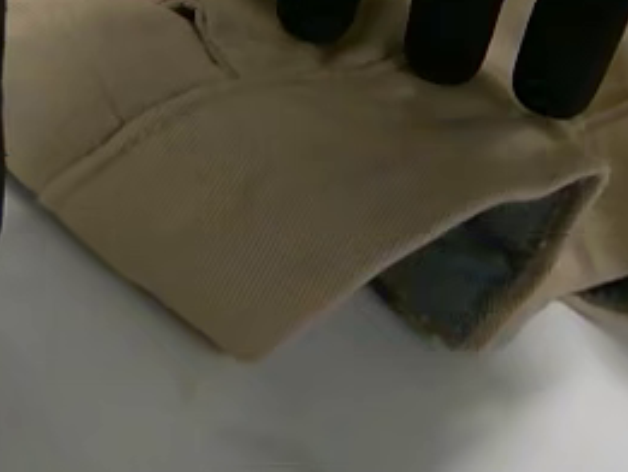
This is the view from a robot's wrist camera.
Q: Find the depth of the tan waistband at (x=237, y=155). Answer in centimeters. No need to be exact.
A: about 14 cm
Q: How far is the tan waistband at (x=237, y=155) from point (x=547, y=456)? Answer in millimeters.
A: about 80 mm
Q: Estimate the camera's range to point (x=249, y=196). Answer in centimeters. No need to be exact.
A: about 14 cm
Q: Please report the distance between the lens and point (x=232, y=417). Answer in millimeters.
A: about 131 mm
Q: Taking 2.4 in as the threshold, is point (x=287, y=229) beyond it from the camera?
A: yes
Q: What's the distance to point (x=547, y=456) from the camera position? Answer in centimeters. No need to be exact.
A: about 17 cm
